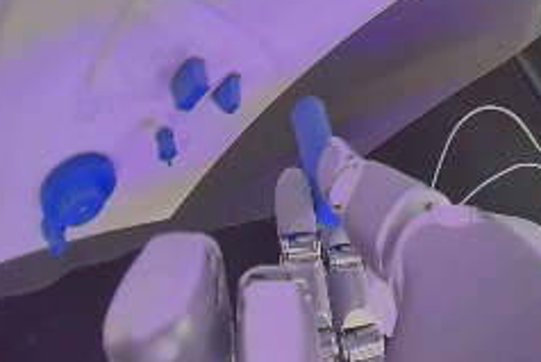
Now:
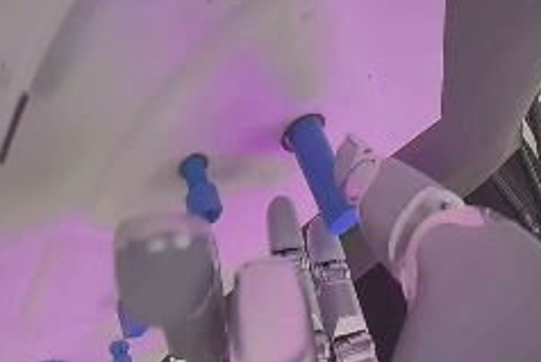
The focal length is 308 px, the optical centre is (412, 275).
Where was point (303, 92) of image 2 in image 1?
out of view
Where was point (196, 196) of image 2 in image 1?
out of view
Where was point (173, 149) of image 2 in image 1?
out of view
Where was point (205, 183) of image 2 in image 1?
out of view
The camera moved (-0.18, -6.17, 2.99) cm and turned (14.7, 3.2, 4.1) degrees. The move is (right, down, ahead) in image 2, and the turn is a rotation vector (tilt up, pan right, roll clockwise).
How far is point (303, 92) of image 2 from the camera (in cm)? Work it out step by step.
Same point in image 1: out of view, so can't triangulate
Depth ≈ 11.7 cm
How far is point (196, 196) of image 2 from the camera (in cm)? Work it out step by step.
Same point in image 1: out of view, so can't triangulate
Depth ≈ 9.5 cm
